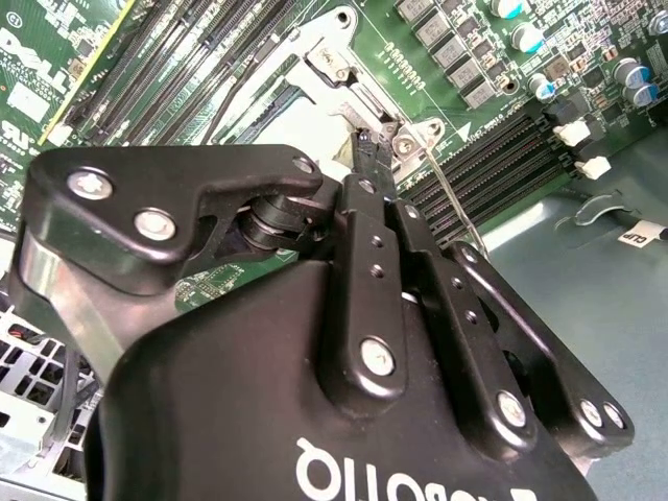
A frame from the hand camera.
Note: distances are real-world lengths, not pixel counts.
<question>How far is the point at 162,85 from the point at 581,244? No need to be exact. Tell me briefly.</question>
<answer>Around 182 millimeters, point to point.</answer>
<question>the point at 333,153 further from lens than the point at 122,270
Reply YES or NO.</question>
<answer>YES</answer>
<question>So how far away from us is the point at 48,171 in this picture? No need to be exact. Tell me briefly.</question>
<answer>Looks like 69 millimeters.</answer>
